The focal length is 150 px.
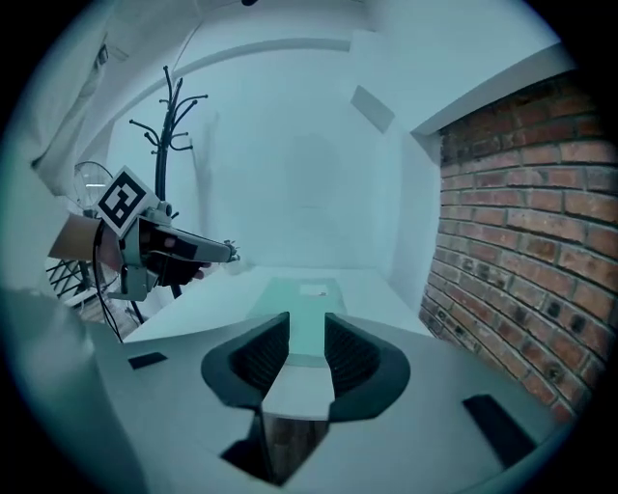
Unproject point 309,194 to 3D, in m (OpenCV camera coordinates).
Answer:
(0.010, -0.232, 0.659)

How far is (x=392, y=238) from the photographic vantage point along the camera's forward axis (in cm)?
56.9

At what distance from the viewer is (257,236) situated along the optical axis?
70.5cm

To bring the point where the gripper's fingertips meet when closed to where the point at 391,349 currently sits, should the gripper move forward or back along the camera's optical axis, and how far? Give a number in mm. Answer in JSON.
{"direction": "back", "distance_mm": 54}

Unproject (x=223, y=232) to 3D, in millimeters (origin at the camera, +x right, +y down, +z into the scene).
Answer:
(-439, -65, 705)

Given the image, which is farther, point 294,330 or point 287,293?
point 287,293

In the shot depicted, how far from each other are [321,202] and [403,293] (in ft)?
1.898

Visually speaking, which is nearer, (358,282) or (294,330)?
(294,330)

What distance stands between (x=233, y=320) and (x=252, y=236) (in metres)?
0.437

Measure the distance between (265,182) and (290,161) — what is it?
6.12 inches

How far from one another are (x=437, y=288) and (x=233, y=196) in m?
1.033

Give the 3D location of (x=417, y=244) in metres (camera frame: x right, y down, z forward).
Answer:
(0.474, 0.001, 0.542)

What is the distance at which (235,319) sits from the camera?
14.15 inches

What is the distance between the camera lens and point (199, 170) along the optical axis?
0.641 m

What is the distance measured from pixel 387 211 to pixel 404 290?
0.374 m

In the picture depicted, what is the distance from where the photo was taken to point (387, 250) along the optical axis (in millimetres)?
603

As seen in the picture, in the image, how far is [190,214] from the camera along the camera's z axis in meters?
0.689

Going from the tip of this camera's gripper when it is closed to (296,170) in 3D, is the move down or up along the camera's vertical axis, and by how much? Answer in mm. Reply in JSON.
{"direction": "up", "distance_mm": 399}

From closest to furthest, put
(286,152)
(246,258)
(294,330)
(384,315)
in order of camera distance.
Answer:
(294,330) → (384,315) → (286,152) → (246,258)

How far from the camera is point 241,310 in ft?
1.319

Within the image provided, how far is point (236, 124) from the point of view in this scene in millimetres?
592

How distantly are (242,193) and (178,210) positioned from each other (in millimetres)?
446

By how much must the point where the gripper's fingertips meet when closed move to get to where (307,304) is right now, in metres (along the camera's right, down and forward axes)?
(0.008, 0.111, 0.275)

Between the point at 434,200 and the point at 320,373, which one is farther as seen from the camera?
the point at 434,200

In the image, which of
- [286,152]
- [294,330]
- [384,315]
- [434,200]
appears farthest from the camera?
[286,152]

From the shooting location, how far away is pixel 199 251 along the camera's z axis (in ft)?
0.508

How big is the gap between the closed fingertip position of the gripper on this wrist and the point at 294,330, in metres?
0.233
